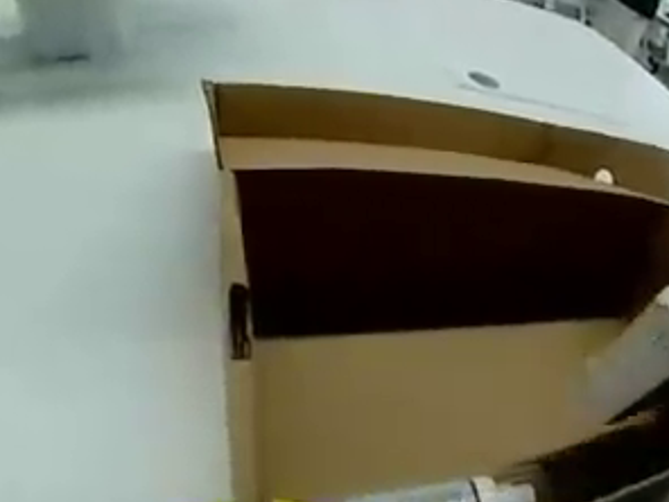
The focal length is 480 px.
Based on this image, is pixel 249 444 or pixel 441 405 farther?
pixel 441 405

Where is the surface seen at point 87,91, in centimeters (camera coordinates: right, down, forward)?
(-22.8, -15.8, 39.3)

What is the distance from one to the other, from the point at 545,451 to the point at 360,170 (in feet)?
0.56

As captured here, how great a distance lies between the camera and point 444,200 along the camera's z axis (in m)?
0.22

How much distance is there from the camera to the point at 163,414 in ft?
0.67

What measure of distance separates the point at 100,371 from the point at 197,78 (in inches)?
12.69

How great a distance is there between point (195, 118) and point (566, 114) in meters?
0.46

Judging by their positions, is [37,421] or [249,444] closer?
[249,444]

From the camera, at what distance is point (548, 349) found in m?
0.27

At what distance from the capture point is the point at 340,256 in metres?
0.23

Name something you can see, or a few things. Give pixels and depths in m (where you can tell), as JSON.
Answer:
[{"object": "slim white carton", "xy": [665, 344]}, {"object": "open brown shoe box", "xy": [421, 401], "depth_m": 0.230}]

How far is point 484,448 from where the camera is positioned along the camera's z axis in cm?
21.7

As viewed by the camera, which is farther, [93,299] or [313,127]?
[313,127]

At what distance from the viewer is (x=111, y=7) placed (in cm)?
42.2

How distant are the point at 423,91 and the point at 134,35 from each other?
0.34m

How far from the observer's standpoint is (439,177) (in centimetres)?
21.2

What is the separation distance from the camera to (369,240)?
227 millimetres

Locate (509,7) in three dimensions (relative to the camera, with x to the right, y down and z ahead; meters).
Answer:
(0.426, -0.564, 0.959)
